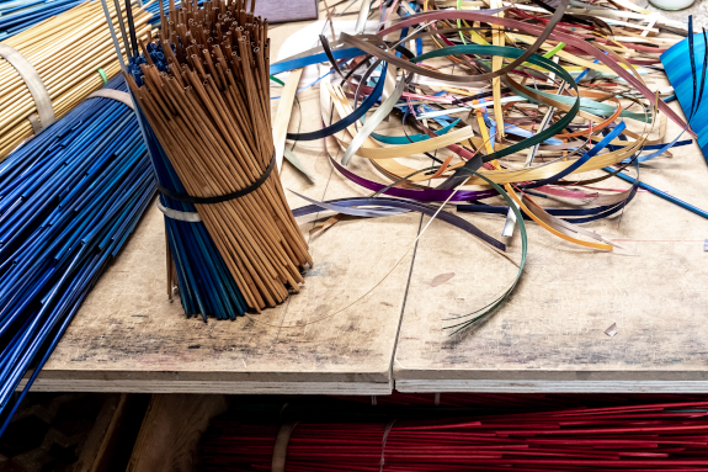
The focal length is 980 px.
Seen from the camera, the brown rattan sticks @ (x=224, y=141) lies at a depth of 682 millimetres.
